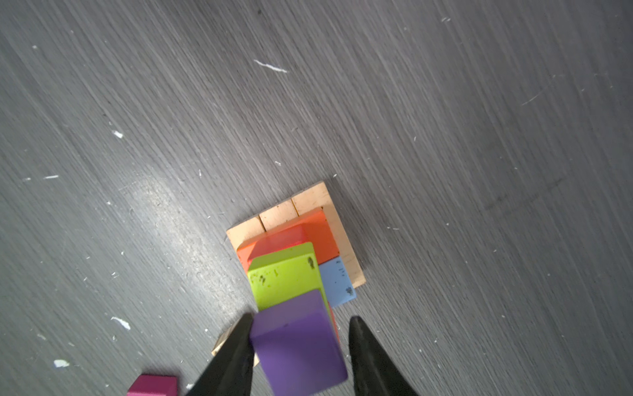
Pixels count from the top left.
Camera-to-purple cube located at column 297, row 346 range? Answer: I'd estimate 8.3 cm.
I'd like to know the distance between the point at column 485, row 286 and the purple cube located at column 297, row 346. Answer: My estimate is 17.6 cm.
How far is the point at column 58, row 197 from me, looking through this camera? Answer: It's roughly 16.1 cm from the lens.
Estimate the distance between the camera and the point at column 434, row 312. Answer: 17.9 cm or so.
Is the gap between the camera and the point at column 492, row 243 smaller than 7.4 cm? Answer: no
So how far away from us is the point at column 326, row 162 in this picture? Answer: Somewhere near 16.2 cm.
